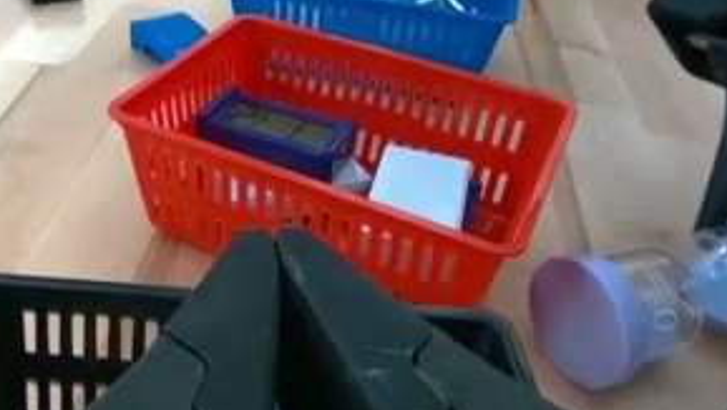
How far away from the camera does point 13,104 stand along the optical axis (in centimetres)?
38.5

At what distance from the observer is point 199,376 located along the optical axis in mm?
66

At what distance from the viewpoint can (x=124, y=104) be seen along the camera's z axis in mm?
295

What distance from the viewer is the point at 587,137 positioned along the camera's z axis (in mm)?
441

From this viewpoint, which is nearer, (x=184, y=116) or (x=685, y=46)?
(x=184, y=116)

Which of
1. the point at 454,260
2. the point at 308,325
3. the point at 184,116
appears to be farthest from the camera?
the point at 184,116

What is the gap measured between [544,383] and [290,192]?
0.107 metres

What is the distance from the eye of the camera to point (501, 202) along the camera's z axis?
1.168ft

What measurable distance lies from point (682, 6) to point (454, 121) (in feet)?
0.349

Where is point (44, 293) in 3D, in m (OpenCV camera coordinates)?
(-0.088, 0.025, 0.217)

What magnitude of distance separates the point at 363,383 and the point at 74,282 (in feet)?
0.559

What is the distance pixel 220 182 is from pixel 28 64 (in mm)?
199

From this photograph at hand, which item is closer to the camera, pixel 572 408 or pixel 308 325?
pixel 308 325

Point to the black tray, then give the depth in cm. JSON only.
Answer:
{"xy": [26, 363], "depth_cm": 22.6}

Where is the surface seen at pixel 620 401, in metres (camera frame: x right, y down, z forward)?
(0.082, 0.063, 0.298)

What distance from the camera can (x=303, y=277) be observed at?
0.089 meters

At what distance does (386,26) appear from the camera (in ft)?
1.375

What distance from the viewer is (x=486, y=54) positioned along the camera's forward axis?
0.422 m
